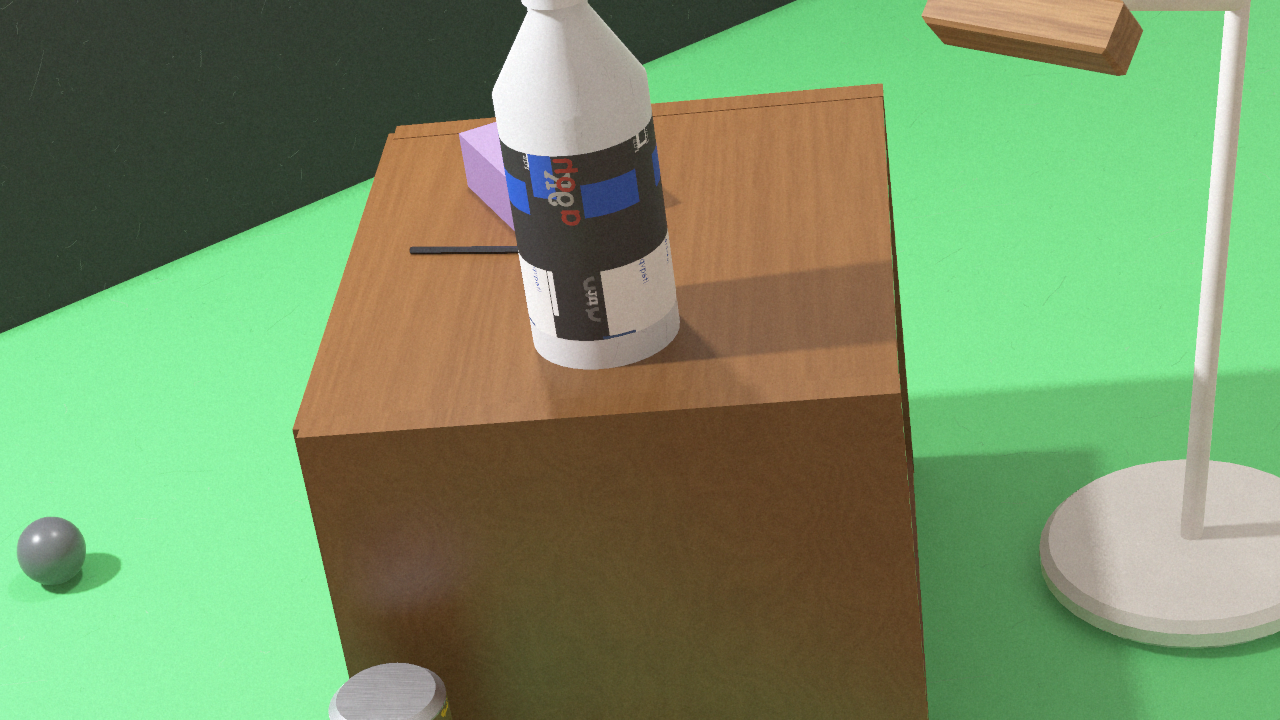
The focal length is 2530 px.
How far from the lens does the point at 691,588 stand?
1.147m

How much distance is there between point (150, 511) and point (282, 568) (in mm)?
118

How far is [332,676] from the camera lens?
1.367 m

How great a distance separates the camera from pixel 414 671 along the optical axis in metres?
1.138

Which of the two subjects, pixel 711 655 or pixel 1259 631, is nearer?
pixel 711 655

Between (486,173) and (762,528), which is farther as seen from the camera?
(486,173)

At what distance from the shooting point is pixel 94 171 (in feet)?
5.755

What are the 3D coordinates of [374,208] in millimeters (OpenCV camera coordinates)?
(-137, -78, 1305)

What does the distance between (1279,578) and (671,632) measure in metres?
0.349

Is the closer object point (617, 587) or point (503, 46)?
point (617, 587)

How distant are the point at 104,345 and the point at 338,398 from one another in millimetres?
622

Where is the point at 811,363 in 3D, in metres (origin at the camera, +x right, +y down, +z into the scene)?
(0.076, 0.002, 1.119)

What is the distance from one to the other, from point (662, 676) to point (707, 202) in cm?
24.4

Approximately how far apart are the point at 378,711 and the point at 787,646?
0.190 m

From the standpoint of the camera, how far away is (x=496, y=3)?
1.907m

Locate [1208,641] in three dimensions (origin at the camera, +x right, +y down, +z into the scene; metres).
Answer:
(0.289, 0.143, 1.287)

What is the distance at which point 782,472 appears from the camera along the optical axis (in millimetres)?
1112

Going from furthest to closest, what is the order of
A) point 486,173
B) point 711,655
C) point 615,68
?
point 486,173
point 711,655
point 615,68

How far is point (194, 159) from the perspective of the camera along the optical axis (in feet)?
5.900

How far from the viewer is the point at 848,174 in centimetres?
127.2

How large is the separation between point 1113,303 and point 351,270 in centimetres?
56.7

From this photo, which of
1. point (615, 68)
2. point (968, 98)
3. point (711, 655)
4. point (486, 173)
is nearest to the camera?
point (615, 68)

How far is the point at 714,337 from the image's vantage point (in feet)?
3.769
